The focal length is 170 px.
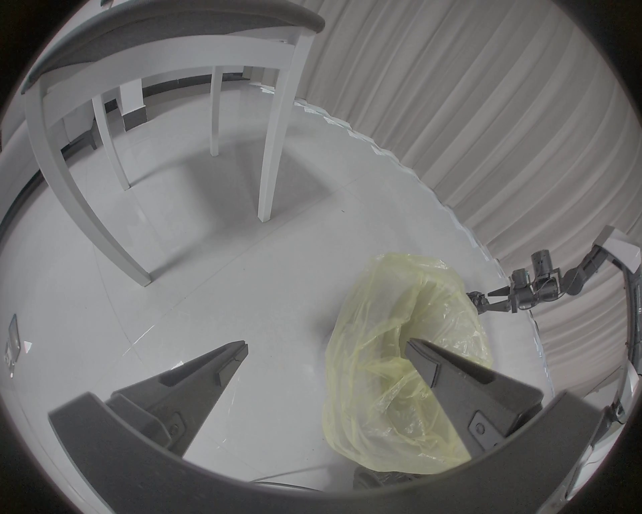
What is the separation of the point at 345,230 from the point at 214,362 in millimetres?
522

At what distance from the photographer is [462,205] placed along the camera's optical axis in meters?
0.957

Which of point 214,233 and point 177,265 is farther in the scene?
point 214,233

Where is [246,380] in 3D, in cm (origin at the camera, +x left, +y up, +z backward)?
(14.0, -23.3, -27.1)

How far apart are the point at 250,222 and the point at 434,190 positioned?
1205 mm

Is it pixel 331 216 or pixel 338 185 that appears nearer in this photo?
pixel 331 216

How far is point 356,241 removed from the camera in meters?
0.542

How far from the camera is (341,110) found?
1.033 metres

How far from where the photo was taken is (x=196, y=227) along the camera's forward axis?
381mm

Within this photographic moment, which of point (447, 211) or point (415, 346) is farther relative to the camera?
point (447, 211)

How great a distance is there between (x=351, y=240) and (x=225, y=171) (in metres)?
0.485

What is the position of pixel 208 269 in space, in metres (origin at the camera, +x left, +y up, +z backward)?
(0.252, -0.027, -0.347)

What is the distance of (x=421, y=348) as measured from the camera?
7.7 centimetres

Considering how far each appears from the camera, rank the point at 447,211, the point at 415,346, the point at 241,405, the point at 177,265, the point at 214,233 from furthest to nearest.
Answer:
the point at 447,211
the point at 214,233
the point at 177,265
the point at 241,405
the point at 415,346

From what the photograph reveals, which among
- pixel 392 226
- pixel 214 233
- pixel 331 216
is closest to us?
pixel 214 233

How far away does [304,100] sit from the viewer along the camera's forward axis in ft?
3.666

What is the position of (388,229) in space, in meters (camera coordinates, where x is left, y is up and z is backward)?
(-0.260, 0.107, -0.633)

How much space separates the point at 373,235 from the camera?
1.922 feet

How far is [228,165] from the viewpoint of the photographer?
52.3cm

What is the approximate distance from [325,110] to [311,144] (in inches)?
26.30

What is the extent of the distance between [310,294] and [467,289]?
2.501 feet

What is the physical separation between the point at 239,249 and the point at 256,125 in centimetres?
75.7

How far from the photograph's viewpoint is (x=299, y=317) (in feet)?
1.216
